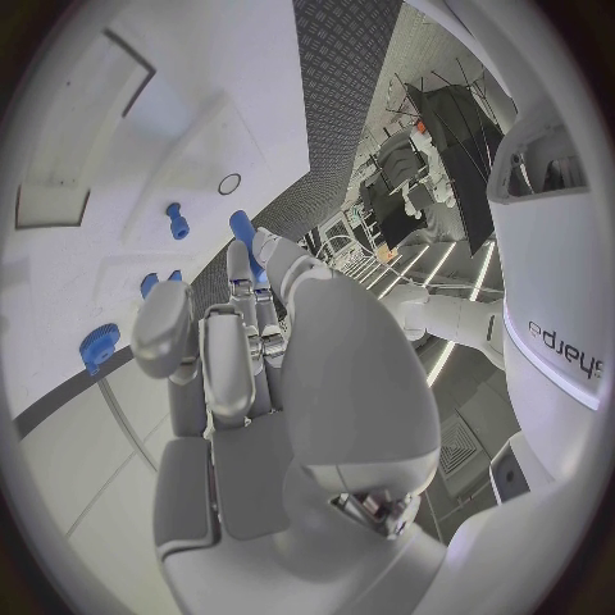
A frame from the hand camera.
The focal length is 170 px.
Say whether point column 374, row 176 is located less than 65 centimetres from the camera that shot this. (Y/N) N
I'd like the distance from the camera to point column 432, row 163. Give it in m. 1.352 metres.
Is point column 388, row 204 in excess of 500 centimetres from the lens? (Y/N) N
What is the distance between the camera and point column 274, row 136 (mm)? 118 millimetres.
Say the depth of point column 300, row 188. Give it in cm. Depth: 24.7 centimetres.
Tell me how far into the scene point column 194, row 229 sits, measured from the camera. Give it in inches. 5.6 inches, roughly.
